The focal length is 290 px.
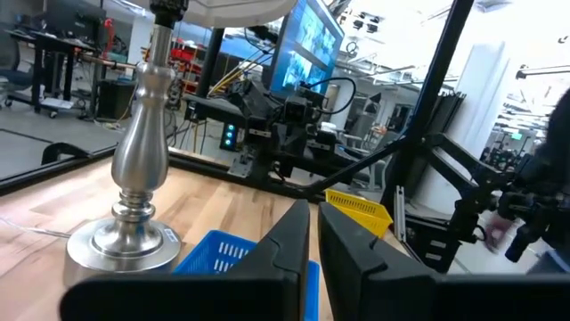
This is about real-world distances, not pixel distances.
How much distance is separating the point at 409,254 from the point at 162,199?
545mm

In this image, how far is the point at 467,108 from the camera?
397.7cm

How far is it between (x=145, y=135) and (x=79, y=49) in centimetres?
442.0

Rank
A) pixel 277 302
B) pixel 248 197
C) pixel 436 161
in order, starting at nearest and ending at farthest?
pixel 277 302 < pixel 248 197 < pixel 436 161

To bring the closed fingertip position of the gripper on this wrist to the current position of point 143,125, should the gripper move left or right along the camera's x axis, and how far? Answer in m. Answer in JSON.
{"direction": "left", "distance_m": 0.166}

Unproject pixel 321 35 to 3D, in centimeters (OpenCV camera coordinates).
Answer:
(16.2, -61.5, 138.4)

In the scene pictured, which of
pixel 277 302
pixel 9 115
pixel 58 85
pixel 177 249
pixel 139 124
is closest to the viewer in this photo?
pixel 277 302

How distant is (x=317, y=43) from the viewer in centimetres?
137.9

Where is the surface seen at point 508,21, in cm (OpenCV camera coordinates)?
(285.0, -182.1, 368.3)

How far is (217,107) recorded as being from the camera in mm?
1249

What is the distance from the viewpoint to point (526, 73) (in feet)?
12.316

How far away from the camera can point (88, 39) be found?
3.735 metres

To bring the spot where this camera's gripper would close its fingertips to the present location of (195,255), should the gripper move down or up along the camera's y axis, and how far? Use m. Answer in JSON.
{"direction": "down", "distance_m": 0.089}

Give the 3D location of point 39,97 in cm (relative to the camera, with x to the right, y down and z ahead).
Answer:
(-295.7, -77.8, 340.0)

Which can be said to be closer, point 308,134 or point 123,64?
point 308,134

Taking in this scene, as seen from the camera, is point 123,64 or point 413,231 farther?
point 123,64

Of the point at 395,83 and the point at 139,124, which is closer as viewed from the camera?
the point at 139,124

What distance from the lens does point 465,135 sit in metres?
3.935

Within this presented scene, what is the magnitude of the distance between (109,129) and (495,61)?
4.980 m

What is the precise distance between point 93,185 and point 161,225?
234 mm

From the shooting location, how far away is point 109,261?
1.016 ft

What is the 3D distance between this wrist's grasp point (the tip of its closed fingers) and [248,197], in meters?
0.603

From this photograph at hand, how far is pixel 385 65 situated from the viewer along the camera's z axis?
178.15 inches

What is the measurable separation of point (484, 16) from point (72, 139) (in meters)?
5.181

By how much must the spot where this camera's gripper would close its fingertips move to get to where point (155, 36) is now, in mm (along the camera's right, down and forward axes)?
(-147, -151, 188)

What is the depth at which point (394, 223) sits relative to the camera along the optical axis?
758 millimetres

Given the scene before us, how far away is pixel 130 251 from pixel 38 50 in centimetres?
434.4
